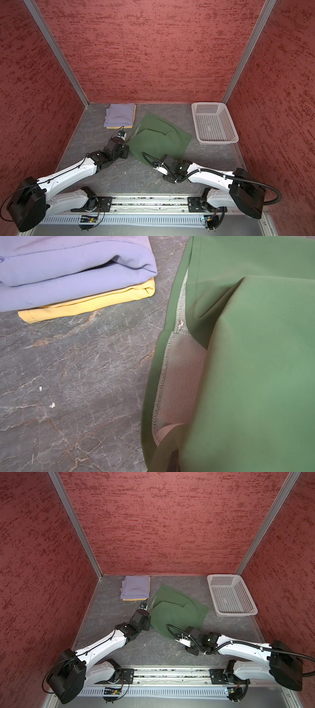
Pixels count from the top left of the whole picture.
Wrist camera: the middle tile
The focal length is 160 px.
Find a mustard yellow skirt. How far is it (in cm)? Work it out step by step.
Pixel: (94, 301)
Edges: (22, 319), (154, 286)
Apparent size = sqrt((154 - 22)^2 + (319 - 286)^2) = 136 px
True size ≈ 18.8 cm
Depth = focal length * true size / apparent size = 160 * 18.8 / 136 = 22.1 cm
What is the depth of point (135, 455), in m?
0.18
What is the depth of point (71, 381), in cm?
21.1
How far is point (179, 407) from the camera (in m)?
0.20
